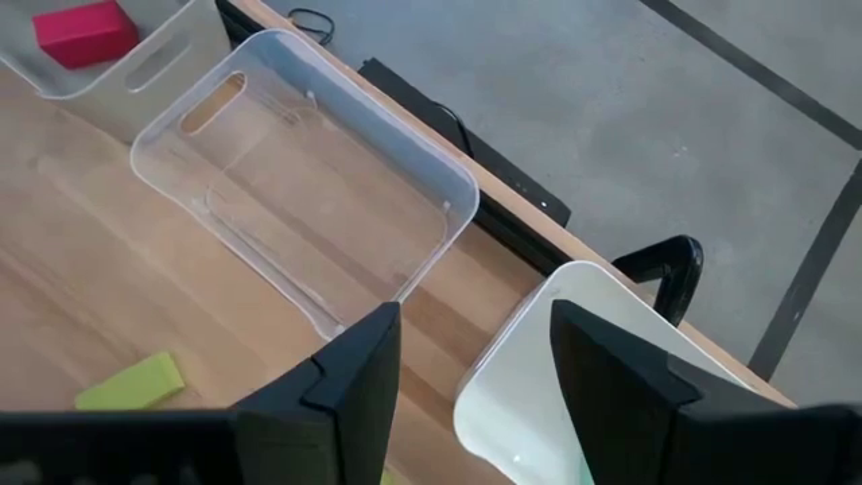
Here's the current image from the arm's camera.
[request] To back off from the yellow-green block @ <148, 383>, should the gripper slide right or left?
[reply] right
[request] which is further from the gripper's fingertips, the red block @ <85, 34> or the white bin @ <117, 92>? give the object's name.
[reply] red block
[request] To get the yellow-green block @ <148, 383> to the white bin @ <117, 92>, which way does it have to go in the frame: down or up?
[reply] up
